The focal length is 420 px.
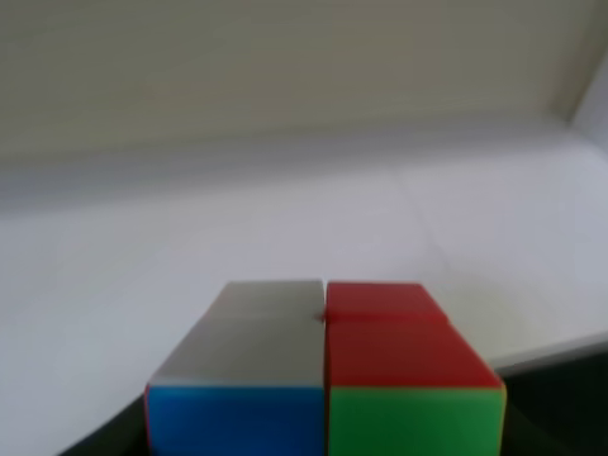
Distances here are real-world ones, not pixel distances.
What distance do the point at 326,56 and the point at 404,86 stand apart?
72 millimetres

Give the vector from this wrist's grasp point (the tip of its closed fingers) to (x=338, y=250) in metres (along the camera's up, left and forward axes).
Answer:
(0.019, -0.014, 0.138)

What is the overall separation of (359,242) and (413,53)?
0.161 m

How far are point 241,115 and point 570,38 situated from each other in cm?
27.6

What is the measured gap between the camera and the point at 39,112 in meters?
0.266

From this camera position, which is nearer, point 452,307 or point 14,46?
point 452,307

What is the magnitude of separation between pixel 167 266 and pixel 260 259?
0.161ft

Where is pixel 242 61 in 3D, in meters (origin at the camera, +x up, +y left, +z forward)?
(0.110, 0.040, 0.277)

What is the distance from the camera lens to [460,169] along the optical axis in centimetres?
29.6

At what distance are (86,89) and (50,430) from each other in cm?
19.4

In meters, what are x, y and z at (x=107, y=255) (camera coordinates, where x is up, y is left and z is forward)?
(-0.015, 0.107, 0.232)

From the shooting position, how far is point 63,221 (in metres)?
0.251

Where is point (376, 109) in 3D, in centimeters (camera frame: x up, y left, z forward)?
(9.5, -5.9, 33.0)

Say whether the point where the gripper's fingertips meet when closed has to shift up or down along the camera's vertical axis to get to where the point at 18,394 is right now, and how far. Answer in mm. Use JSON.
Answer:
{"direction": "down", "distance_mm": 37}

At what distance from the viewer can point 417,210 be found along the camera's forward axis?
26.3cm

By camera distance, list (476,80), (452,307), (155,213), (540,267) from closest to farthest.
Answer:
(452,307) → (540,267) → (155,213) → (476,80)

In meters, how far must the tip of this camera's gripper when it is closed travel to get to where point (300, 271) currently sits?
0.126

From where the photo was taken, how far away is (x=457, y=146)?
12.46 inches

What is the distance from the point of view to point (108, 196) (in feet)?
0.878

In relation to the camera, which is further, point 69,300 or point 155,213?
point 155,213

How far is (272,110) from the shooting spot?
308 millimetres

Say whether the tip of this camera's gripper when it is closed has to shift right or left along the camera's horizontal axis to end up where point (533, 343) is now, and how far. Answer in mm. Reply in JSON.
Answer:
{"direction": "right", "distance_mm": 105}

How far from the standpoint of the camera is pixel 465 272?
225 mm

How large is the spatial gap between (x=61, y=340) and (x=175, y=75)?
0.559 feet

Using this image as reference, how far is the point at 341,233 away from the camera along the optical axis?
24.6 cm

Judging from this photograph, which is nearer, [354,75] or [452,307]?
[452,307]

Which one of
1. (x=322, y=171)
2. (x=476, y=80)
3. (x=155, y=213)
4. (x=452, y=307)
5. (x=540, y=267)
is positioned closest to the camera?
(x=452, y=307)
